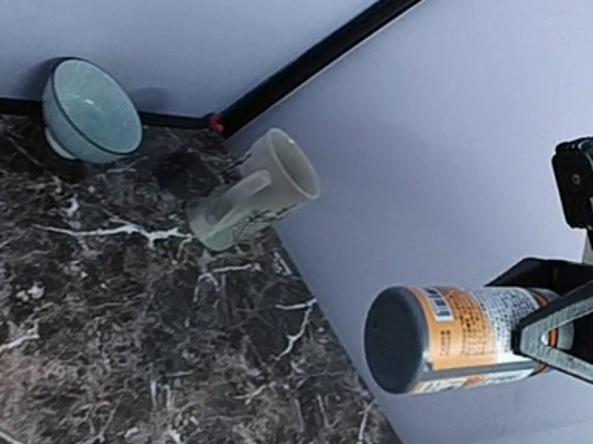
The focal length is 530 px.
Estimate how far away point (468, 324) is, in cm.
24.0
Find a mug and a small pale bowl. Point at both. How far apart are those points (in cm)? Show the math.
Mug: pixel (277, 184), depth ≈ 55.0 cm
Small pale bowl: pixel (89, 109), depth ≈ 48.9 cm
Gap in the image plane ≈ 20.0 cm
Depth gap = 55.0 − 48.9 = 6.1 cm
Straight-line distance = √(gap in the image plane² + depth gap²) = √(20.0² + 6.1²) = 20.9 cm
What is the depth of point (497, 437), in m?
0.760
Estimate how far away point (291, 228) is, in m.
0.856
